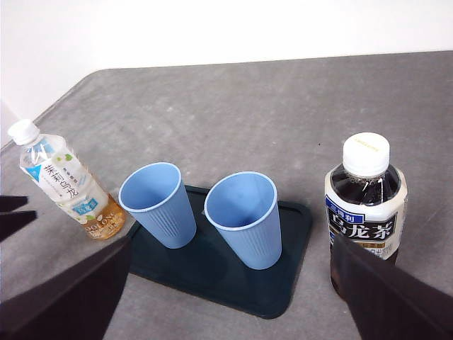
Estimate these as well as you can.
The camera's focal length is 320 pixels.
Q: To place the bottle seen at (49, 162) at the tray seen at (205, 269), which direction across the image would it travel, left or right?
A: Right.
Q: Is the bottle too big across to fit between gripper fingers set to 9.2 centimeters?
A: No.
